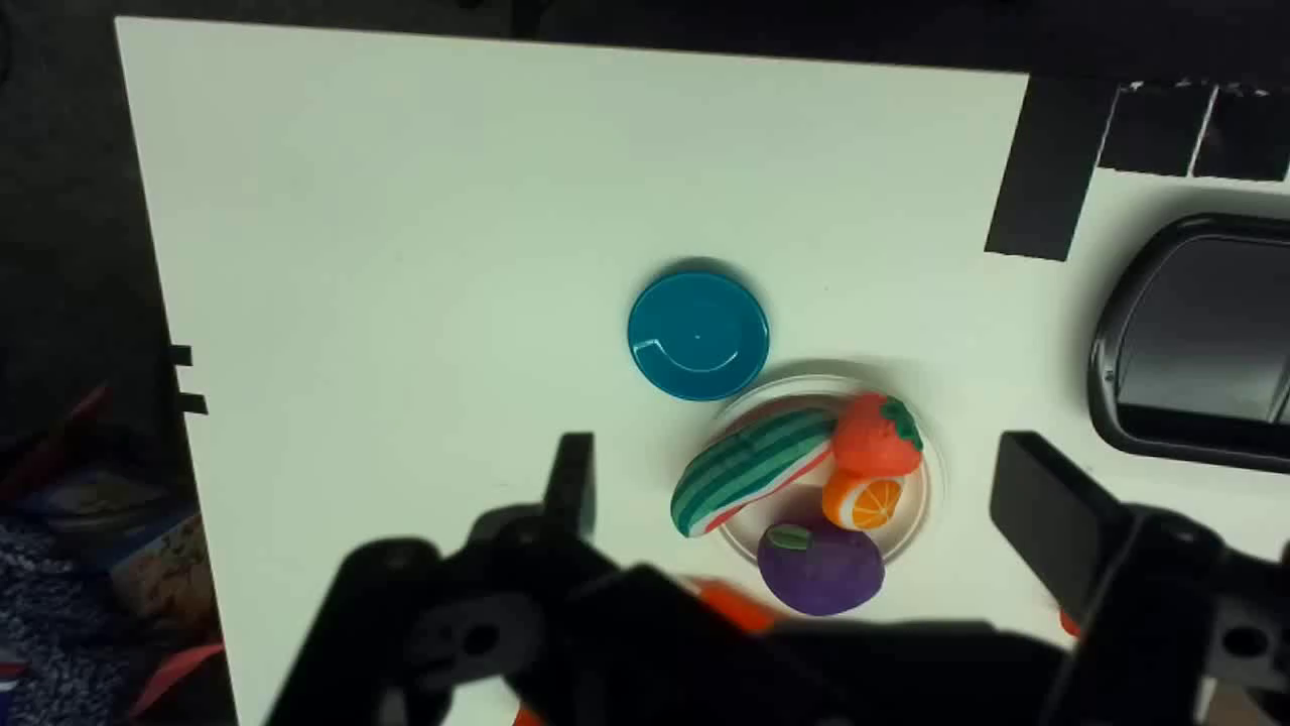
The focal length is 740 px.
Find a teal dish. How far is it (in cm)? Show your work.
Position in the image: (698, 337)
Edge pixels: (627, 336), (769, 336)
Apparent span = 769 − 627 = 142 px
Real span ≈ 10.1 cm
Distance from the camera = focal length × real span ÷ apparent span = 740 × 10.1 ÷ 142 = 52.6 cm
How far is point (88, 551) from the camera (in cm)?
89.7
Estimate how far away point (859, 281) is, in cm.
49.9
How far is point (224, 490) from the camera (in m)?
0.654
